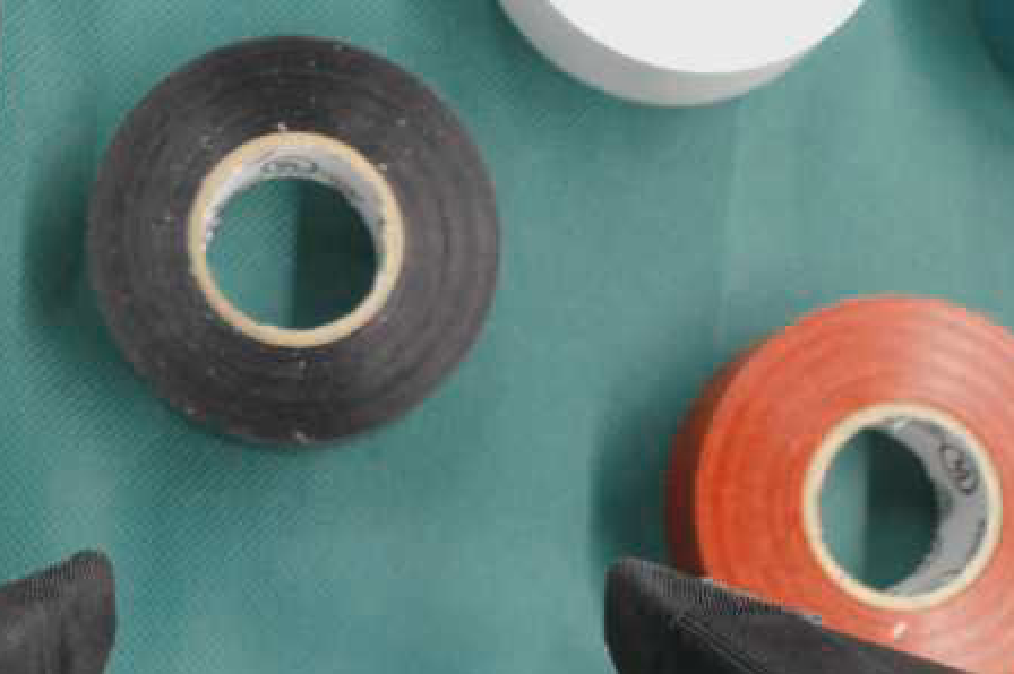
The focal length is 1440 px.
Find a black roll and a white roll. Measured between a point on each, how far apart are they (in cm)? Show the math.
Black roll: pixel (272, 107), depth ≈ 24.5 cm
White roll: pixel (650, 50), depth ≈ 25.1 cm
Difference across the image ≈ 6.7 cm
Depth difference = 25.1 - 24.5 = 0.6 cm
Total distance = √(difference across the image² + depth difference²) = √(6.7² + 0.6²) = 6.7 cm
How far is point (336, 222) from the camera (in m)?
0.26
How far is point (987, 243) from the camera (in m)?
0.27
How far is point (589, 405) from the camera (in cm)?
26.6
